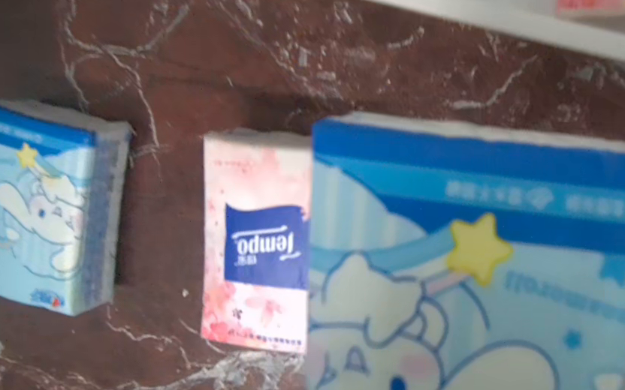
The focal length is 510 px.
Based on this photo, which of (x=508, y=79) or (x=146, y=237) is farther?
(x=146, y=237)

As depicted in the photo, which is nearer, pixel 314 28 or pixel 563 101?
pixel 563 101

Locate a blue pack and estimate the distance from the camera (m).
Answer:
[472,293], 0.069 m

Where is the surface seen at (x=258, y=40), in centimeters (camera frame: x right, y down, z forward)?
(-2.0, -6.0, 21.6)

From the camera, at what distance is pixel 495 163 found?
66mm

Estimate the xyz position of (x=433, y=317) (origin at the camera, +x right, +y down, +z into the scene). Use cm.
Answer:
(1.7, 1.6, 7.1)

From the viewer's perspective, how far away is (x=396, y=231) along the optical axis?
71mm

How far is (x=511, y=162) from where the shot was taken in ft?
0.22

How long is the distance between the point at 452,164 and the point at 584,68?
133 millimetres

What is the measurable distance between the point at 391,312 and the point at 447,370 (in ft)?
0.04

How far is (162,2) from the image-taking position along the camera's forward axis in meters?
0.23

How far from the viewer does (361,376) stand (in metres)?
0.07

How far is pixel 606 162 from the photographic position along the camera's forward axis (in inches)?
2.48

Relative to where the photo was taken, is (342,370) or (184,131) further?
(184,131)

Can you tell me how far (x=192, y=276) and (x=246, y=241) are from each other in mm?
59

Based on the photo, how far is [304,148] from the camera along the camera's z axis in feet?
0.61

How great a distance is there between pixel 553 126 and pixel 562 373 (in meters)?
0.13

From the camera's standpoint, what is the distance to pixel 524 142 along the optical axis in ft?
0.22
